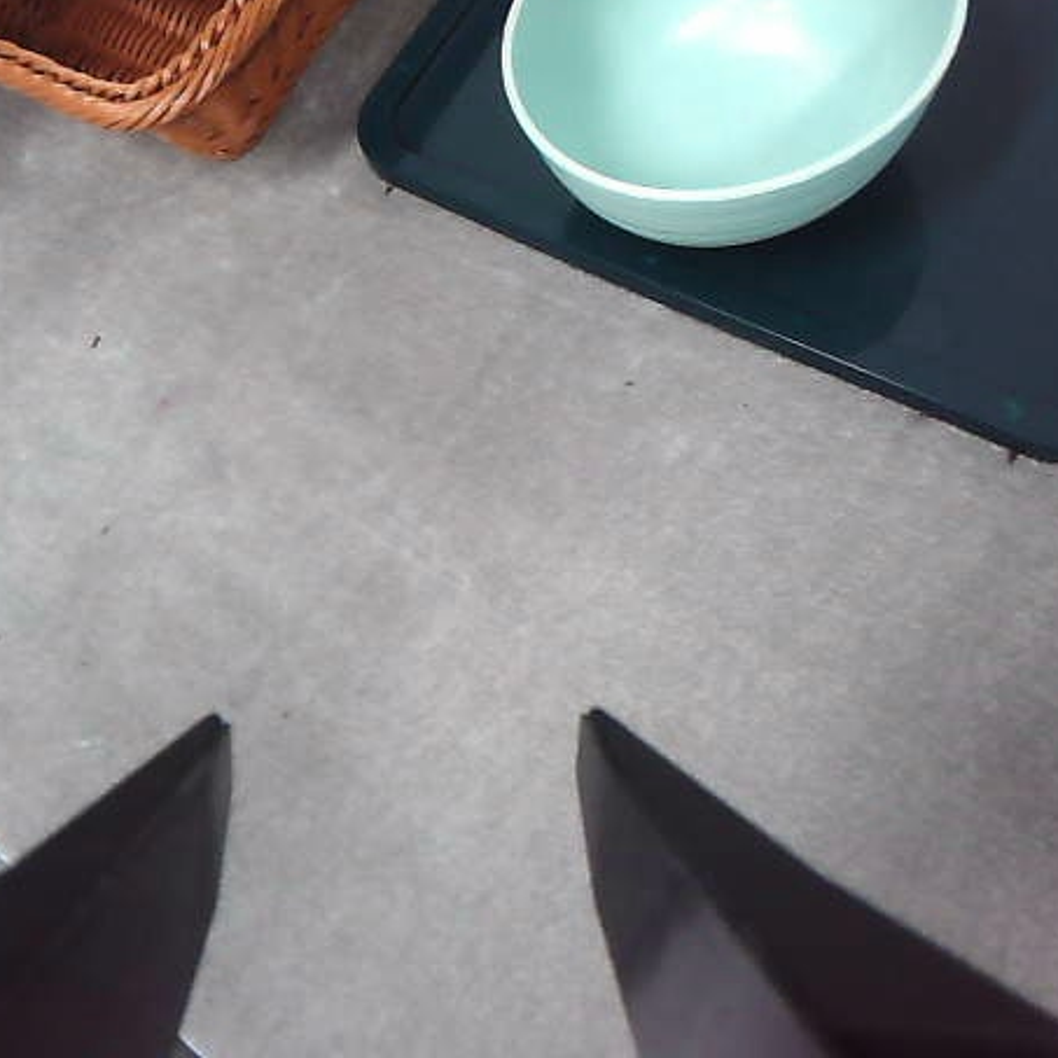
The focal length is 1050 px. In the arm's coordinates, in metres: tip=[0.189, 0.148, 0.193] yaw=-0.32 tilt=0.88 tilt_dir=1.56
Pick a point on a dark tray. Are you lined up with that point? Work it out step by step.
Dark tray: pixel (942, 288)
Going straight down, the gripper lands at: (631, 891)
Gap right in the picture ≈ 0.102 m
Gap up in the picture ≈ 0.156 m
Picture right, in the arm's axes = (cos(yaw), sin(yaw)) = (cos(-0.32), sin(-0.32)) = (0.949, -0.315)
Picture up, in the arm's axes = (-sin(yaw), cos(yaw)) = (0.315, 0.949)
Move = gap right × picture right + gap up × picture up = 0.102 × (0.949, -0.315) + 0.156 × (0.315, 0.949) = (0.146, 0.116) m
New position = tip + move = (0.189, 0.148) + (0.146, 0.116) = (0.335, 0.264) m
Length of the move = √(0.146² + 0.116²) = 0.186 m
Lined up (within 0.02 m)? 0.186 ≥ 0.02, so no
